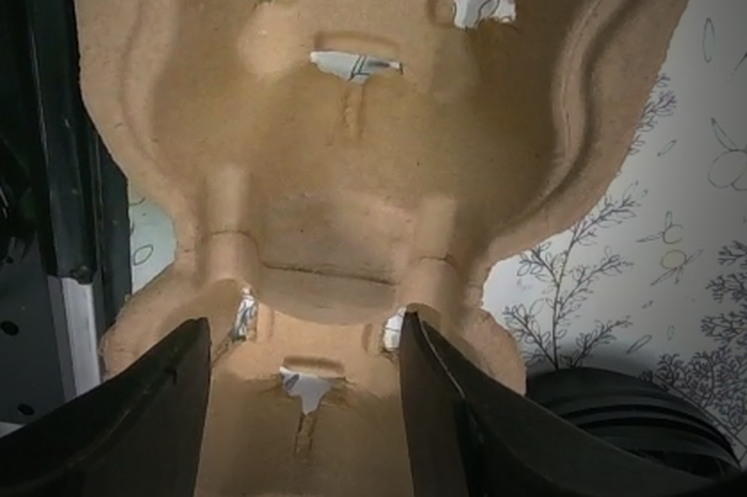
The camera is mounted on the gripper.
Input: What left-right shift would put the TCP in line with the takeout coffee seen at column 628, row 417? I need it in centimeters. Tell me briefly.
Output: 9.1 cm to the right.
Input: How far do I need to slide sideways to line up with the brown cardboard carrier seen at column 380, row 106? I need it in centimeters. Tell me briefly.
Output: 1.7 cm to the right, approximately.
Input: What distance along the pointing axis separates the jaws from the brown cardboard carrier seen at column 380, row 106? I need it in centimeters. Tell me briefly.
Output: 4.7 cm forward.
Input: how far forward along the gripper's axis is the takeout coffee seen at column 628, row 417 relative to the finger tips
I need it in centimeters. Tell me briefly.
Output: 0.7 cm or so.
